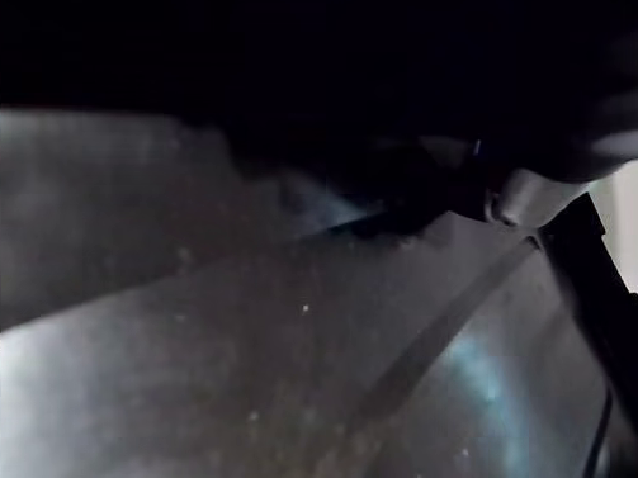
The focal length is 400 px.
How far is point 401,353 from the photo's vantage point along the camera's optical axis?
3.38 inches

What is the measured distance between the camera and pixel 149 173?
2.14 inches

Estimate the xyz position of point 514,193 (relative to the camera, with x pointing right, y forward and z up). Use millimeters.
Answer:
(39, 78, 9)

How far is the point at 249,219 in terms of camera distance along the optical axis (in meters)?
0.067

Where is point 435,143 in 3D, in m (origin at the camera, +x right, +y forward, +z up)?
(0.028, 0.097, 0.023)

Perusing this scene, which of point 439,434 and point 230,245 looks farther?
point 439,434

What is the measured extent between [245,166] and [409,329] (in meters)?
0.052

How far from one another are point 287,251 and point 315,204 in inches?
0.56

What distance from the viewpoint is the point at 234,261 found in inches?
2.35

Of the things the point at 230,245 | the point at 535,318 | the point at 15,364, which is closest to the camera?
the point at 15,364

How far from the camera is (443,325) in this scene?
0.105 metres

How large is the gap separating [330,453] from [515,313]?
103 millimetres

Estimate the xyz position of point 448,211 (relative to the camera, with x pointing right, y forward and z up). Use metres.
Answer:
(0.035, 0.106, 0.007)

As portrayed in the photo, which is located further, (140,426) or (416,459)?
(416,459)

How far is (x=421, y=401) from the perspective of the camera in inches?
3.48

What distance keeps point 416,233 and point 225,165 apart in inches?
2.09

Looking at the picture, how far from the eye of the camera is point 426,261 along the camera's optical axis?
10.1 cm

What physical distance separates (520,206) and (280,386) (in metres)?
0.057

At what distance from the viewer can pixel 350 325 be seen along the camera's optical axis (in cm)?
7.4

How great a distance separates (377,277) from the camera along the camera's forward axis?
8.4cm

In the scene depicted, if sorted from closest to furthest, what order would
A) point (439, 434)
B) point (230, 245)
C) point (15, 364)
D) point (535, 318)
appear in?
point (15, 364) → point (230, 245) → point (439, 434) → point (535, 318)

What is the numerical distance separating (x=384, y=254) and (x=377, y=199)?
13 mm

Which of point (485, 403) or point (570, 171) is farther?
point (485, 403)
